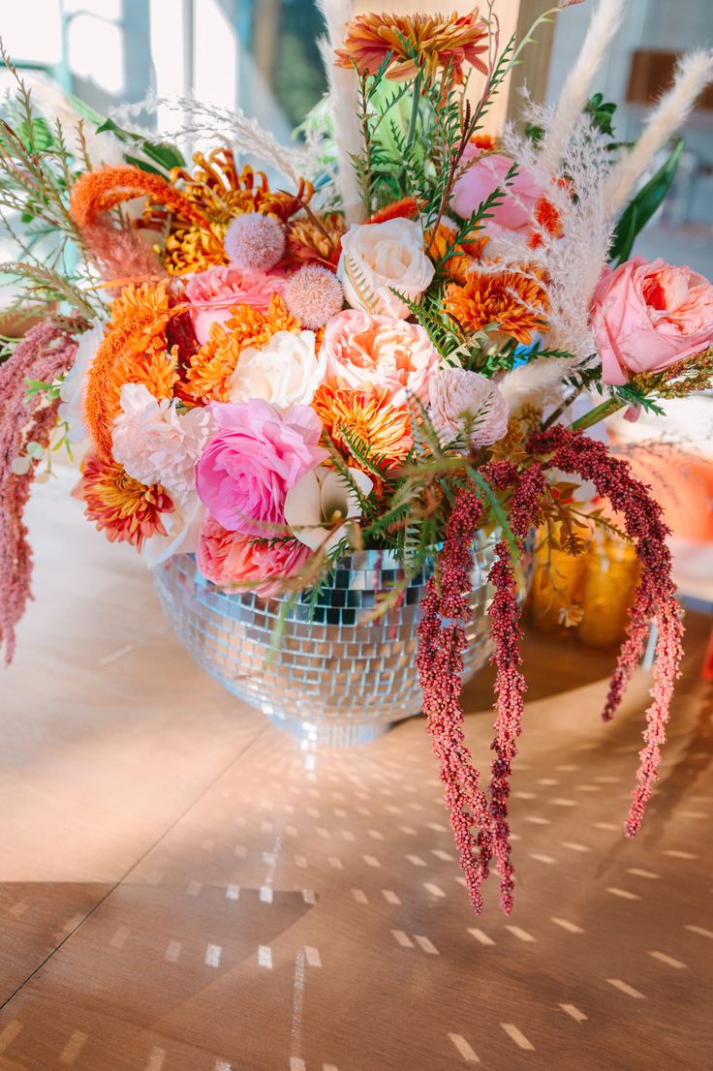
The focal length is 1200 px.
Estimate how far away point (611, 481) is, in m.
0.599
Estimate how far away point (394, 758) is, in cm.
84.1
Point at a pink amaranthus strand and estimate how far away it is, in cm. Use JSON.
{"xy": [510, 657], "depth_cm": 59.1}
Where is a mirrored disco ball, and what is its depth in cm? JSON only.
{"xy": [318, 646], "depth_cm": 72.4}
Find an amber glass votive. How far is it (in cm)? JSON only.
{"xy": [606, 590], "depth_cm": 95.1}
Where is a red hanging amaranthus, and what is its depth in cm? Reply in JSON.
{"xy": [504, 620], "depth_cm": 59.3}
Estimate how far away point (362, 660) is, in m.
0.733
